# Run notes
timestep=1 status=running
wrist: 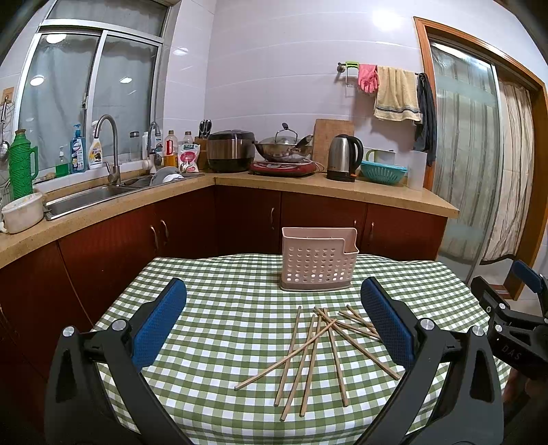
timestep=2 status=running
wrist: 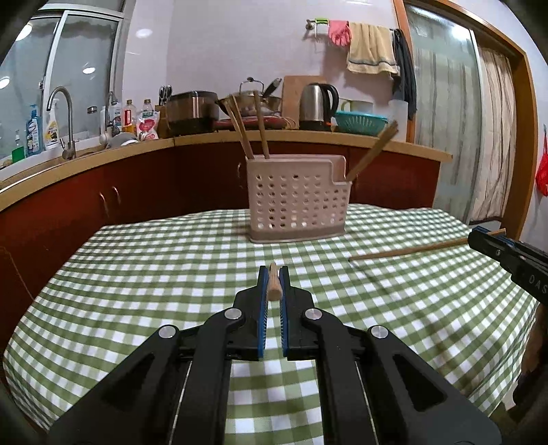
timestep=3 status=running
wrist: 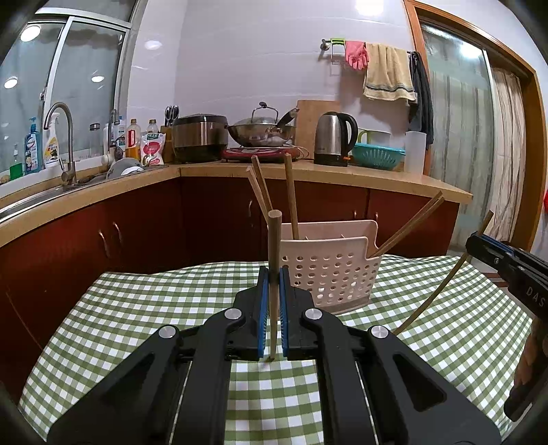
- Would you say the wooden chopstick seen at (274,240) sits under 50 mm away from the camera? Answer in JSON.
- {"result": false}
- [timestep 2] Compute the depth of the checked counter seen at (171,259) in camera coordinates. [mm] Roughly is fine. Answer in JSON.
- {"result_mm": 314}
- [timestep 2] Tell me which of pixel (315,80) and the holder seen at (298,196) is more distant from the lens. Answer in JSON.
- {"result": "pixel (315,80)"}
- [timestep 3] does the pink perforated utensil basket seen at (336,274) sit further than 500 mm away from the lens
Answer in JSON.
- {"result": false}
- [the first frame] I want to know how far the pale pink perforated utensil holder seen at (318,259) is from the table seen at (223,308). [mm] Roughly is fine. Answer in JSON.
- {"result_mm": 238}
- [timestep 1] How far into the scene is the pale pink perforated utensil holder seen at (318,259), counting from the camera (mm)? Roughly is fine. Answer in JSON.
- {"result_mm": 463}
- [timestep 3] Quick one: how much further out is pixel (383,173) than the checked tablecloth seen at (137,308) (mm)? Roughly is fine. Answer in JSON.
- {"result_mm": 409}
